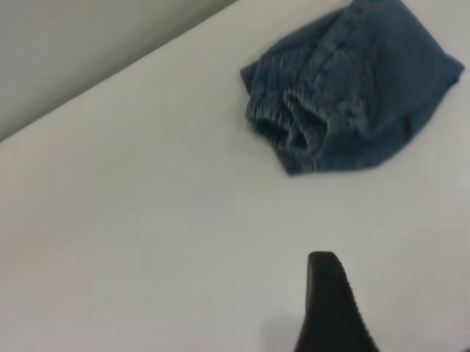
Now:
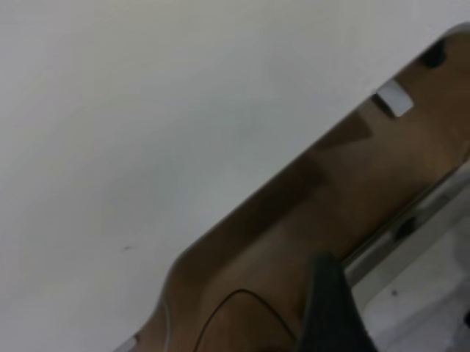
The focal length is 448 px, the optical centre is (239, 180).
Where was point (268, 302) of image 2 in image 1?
out of view
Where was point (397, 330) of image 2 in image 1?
out of view
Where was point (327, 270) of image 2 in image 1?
on the gripper
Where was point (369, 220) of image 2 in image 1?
out of view
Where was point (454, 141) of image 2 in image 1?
out of view
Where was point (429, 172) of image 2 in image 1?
out of view
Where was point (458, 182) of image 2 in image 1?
out of view
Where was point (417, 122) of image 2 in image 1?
out of view
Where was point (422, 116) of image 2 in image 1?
out of view
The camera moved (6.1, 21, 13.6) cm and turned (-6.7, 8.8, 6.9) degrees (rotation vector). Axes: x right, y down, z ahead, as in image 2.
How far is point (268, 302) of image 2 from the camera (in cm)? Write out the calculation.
Same point in image 1: out of view, so can't triangulate
Depth by eye ~ 51.4 cm
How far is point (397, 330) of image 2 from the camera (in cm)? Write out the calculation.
Same point in image 1: out of view, so can't triangulate
Depth by eye ~ 45.0 cm
